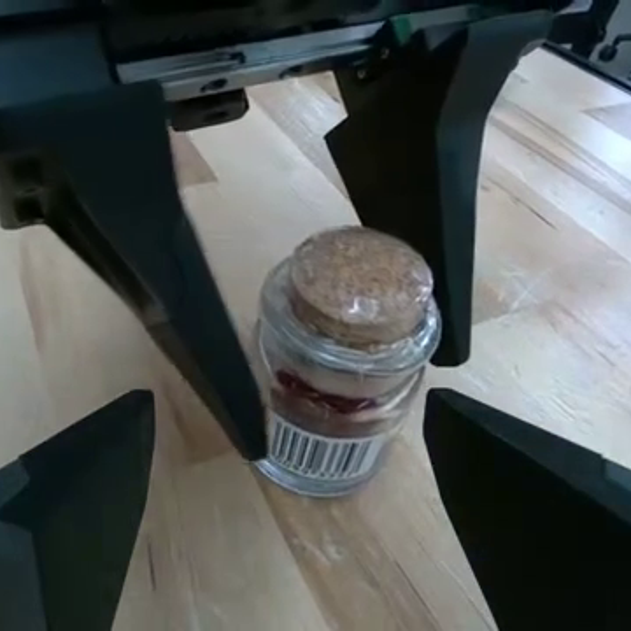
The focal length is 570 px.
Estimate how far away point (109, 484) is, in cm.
8.2
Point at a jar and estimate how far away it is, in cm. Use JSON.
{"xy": [349, 323], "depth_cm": 10.8}
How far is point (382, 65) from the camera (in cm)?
13.6
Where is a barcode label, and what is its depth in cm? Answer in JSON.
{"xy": [318, 456], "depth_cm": 13.0}
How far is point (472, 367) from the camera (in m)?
0.180
